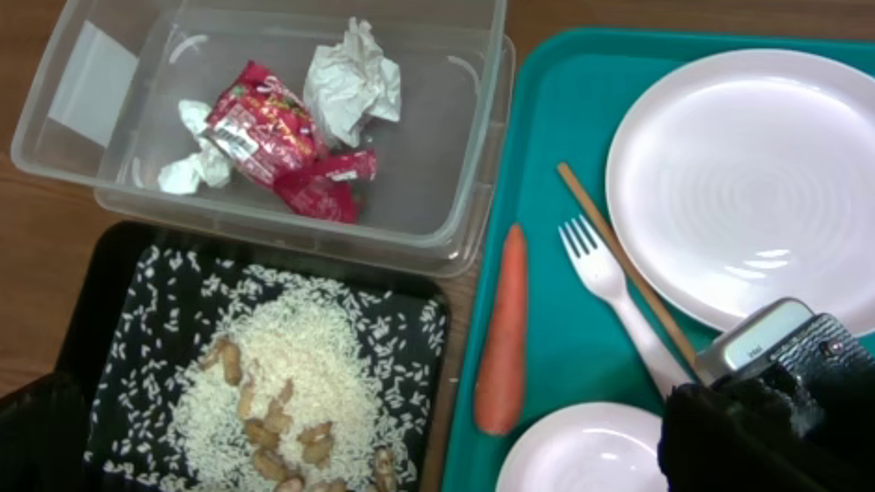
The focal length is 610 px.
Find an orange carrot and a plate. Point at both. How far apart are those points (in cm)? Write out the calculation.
Orange carrot: pixel (499, 388), depth ≈ 35.9 cm
Plate: pixel (780, 183), depth ≈ 37.4 cm
Difference in the image plane ≈ 21.7 cm
Depth difference = 37.4 - 35.9 = 1.5 cm
Total distance = √(difference in the image plane² + depth difference²) = √(21.7² + 1.5²) = 21.8 cm
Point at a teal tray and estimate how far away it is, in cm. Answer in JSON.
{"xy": [591, 69], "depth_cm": 43.0}
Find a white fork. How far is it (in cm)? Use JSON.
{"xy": [591, 258], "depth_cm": 38.7}
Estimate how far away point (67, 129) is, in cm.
44.2
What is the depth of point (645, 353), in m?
0.360
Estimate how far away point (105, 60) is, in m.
0.465
